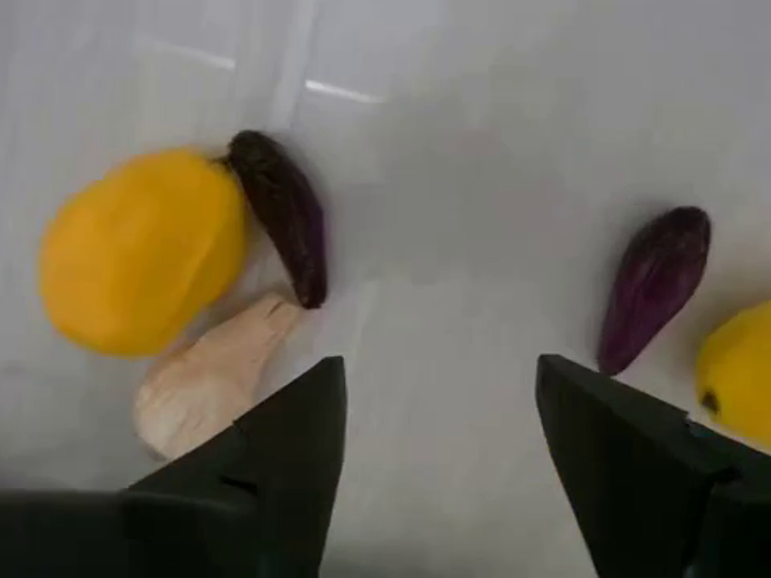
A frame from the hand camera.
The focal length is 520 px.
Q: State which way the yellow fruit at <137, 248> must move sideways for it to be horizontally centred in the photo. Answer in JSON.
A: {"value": "right"}
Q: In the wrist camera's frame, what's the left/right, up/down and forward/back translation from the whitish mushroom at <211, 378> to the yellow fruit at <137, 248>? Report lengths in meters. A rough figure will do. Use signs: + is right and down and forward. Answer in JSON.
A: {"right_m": -0.01, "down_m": -0.04, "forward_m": -0.02}
